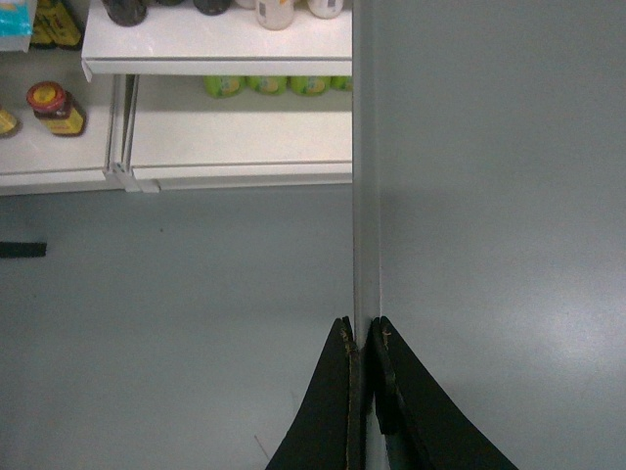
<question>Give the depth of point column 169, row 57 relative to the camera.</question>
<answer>69.1 centimetres.</answer>
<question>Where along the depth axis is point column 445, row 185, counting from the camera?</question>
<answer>11.9 centimetres.</answer>
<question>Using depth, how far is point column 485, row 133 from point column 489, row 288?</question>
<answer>5.0 centimetres.</answer>
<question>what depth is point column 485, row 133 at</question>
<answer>12.6 centimetres.</answer>
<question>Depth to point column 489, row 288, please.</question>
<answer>11.3 centimetres.</answer>
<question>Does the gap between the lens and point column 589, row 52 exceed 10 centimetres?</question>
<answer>Yes.</answer>
